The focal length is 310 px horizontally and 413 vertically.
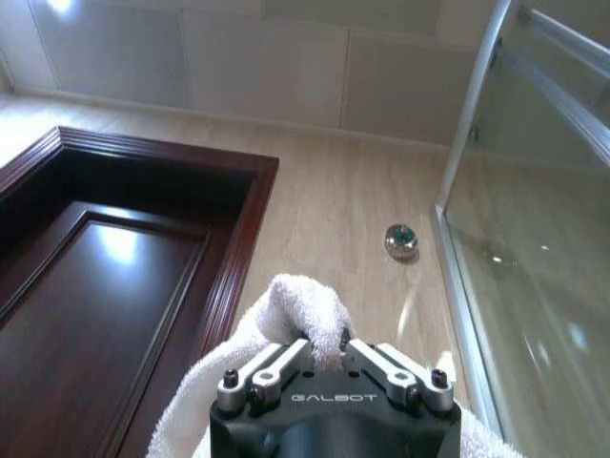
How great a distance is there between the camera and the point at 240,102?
131.9 centimetres

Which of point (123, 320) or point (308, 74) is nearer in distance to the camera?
point (123, 320)

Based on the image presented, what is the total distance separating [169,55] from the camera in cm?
126.5

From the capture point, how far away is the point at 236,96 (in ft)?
4.30

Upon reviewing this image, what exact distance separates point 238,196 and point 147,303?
41.9cm

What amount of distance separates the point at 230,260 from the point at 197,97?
2.510 ft

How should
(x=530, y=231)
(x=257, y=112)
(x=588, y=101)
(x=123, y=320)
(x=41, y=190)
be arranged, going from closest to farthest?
(x=588, y=101), (x=530, y=231), (x=123, y=320), (x=41, y=190), (x=257, y=112)

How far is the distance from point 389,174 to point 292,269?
541mm

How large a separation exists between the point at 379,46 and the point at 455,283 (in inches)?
28.86

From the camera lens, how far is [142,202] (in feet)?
3.70

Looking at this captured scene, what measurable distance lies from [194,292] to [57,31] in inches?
44.03

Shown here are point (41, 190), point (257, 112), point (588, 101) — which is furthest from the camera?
point (257, 112)

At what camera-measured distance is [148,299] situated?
0.85 m

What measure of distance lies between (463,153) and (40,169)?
54.19 inches

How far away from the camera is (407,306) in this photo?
0.78m

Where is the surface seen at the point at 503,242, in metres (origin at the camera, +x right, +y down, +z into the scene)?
(0.451, 0.018, 0.703)

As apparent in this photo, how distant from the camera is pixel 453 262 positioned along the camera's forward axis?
0.85m

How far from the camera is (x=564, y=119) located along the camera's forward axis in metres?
0.51

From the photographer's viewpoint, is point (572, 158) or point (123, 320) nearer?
point (572, 158)

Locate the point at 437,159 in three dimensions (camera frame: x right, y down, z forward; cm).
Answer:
(52.8, -22.3, 125.1)

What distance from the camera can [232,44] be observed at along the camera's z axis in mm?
1216

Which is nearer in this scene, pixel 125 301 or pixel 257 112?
pixel 125 301

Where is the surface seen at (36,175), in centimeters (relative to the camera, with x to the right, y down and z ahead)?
(-90.5, -14.3, 102.0)
